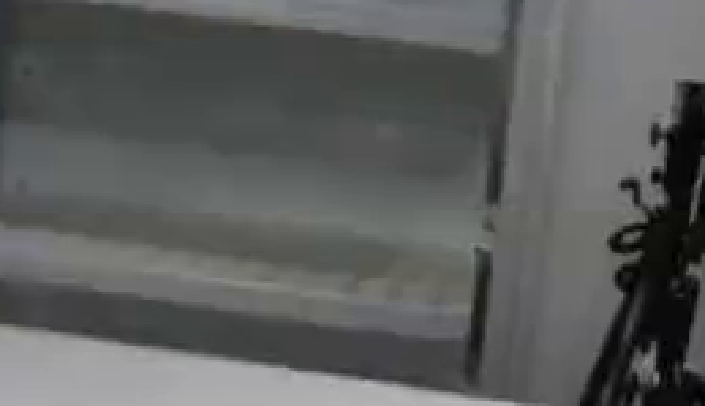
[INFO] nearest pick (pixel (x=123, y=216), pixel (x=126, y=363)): Pixel (x=126, y=363).
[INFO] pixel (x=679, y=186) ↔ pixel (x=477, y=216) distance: 1.3 ft.
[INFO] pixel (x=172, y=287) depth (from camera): 4.0 ft.
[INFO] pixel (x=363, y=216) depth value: 5.1 ft.
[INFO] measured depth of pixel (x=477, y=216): 4.9 ft.
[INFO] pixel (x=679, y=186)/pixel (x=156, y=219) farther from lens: Pixel (x=156, y=219).
